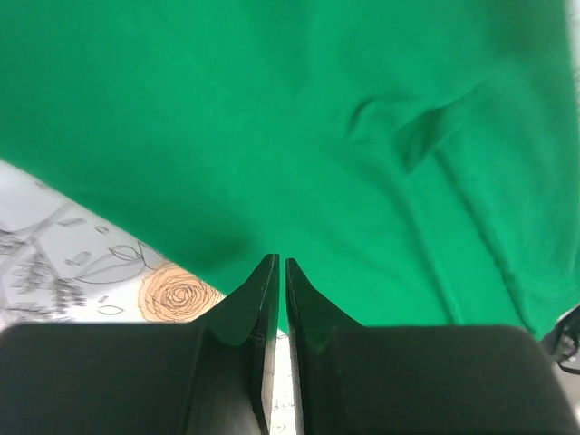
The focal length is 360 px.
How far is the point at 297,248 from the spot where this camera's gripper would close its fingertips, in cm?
3.9

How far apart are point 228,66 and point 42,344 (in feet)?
0.380

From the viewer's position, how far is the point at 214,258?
0.535 ft

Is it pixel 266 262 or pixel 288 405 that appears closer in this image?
pixel 266 262

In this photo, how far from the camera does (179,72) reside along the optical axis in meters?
0.120

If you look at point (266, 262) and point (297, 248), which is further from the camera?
point (297, 248)

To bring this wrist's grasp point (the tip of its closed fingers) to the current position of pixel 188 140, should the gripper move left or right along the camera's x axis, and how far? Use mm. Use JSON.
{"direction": "left", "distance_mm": 34}

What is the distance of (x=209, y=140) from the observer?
137 mm

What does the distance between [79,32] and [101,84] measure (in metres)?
0.015

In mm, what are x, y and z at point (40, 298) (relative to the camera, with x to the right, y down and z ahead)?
(-93, 30, 135)

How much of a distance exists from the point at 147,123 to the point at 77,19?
1.36 inches

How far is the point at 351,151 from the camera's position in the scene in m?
0.170

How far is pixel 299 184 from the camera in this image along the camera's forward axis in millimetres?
167

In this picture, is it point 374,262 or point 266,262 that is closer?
point 266,262

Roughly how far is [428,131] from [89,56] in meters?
0.156

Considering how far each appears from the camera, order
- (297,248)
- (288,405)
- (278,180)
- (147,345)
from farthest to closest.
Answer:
(288,405) → (297,248) → (278,180) → (147,345)

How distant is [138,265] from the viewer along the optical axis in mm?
148

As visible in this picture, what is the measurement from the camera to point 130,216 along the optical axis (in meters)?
0.136

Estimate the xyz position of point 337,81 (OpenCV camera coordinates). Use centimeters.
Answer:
(2.3, -5.9, 14.9)

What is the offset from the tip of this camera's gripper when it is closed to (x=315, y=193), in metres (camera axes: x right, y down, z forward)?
(0.017, -0.031, 0.025)

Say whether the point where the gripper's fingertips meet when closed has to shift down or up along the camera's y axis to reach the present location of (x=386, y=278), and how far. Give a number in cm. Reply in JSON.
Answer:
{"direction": "down", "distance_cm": 2.0}

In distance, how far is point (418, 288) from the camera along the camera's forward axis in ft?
0.839

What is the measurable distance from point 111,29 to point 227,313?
0.092 metres

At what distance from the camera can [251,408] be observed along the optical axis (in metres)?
0.073

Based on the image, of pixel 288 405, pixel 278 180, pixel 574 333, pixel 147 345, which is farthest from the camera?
pixel 574 333

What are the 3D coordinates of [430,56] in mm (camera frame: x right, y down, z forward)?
(68, -75, 161)
